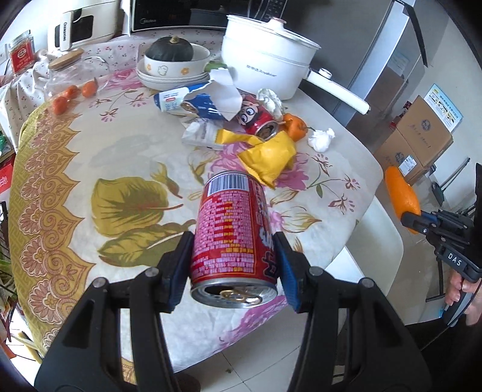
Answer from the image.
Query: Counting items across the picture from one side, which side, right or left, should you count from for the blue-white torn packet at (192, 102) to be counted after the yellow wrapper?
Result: right
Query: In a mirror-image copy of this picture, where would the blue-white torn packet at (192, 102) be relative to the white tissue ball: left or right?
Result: right
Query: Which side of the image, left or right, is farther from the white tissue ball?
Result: left
